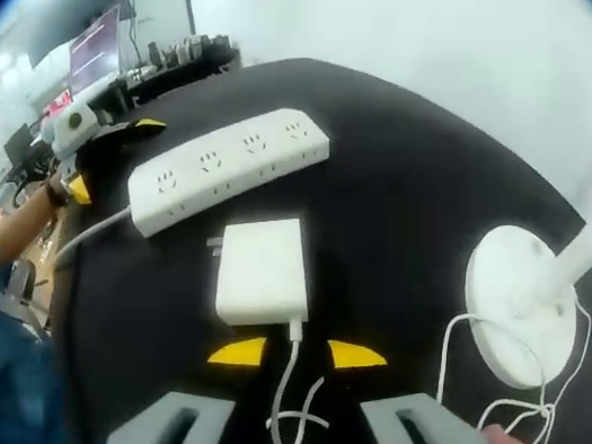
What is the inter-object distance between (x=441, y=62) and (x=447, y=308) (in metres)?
0.447

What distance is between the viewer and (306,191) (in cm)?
21.5

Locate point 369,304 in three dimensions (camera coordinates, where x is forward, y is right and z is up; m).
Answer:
(0.143, 0.047, -0.053)

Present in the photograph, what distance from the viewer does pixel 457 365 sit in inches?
4.16

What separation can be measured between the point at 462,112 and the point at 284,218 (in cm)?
41.5

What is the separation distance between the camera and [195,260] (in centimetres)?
17.4

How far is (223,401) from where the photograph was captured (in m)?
0.058

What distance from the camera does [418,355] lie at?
11.6 cm

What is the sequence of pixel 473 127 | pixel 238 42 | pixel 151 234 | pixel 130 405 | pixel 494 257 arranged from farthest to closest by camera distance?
pixel 238 42 → pixel 473 127 → pixel 151 234 → pixel 494 257 → pixel 130 405

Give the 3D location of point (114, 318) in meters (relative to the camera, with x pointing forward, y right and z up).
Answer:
(0.140, -0.148, -0.076)

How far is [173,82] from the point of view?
103.3cm

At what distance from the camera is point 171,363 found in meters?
0.122

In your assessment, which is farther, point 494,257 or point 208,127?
point 208,127

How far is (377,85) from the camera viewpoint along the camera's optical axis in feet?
1.415

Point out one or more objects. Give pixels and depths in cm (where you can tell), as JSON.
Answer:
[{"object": "white power strip", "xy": [230, 163], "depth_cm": 20.5}, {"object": "cord", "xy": [302, 415]}]

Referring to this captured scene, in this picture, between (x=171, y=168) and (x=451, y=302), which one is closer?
(x=451, y=302)

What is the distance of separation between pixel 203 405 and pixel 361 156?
25.4 centimetres

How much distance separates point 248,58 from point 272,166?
3.890 feet
